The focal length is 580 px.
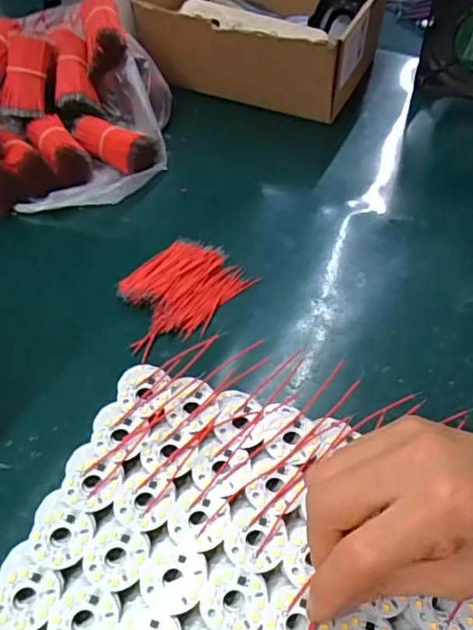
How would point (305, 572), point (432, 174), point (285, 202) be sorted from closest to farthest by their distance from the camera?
point (305, 572)
point (285, 202)
point (432, 174)

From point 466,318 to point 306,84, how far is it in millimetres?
283

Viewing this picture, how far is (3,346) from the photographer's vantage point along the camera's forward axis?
399 mm

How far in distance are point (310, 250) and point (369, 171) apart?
0.386 feet

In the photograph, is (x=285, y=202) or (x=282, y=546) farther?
(x=285, y=202)

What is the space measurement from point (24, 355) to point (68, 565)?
15.7 cm

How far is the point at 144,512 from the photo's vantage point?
30.0 cm

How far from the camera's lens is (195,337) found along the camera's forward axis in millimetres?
403

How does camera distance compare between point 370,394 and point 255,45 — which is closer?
point 370,394

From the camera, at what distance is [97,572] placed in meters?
0.279

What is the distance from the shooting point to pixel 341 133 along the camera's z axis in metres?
0.574

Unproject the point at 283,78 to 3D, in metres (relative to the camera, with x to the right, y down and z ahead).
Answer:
(0.046, -0.224, 0.560)

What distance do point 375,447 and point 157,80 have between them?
1.447 ft

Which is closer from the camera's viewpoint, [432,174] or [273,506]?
[273,506]

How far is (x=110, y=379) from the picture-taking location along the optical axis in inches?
14.89

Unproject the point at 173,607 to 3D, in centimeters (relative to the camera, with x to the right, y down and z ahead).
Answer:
(-2.9, 13.6, 26.8)

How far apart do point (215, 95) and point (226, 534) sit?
0.468 m

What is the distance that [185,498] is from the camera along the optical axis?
0.305 meters

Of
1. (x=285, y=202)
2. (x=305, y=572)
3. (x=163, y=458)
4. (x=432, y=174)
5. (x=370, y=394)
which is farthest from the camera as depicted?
(x=432, y=174)

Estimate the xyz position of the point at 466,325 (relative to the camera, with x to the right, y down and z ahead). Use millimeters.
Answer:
(162, 8, 404)

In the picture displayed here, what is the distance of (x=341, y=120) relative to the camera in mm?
580

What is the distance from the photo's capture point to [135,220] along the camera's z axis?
1.611ft

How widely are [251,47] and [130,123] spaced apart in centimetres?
13.4
